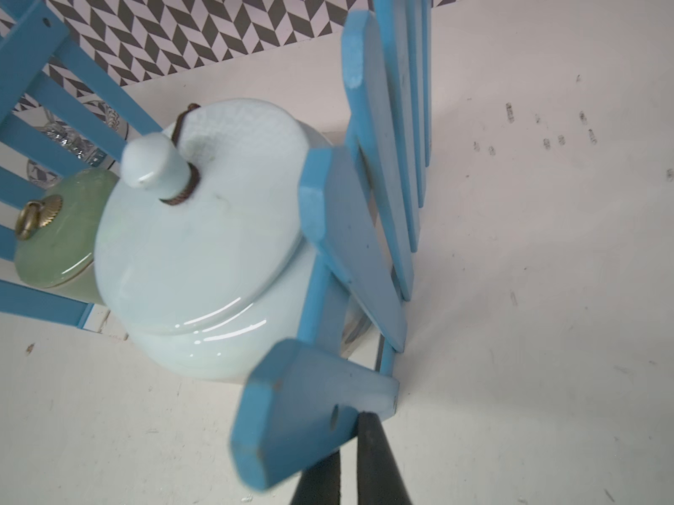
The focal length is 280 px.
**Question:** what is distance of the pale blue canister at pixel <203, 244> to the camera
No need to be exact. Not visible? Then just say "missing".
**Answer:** About 11 cm

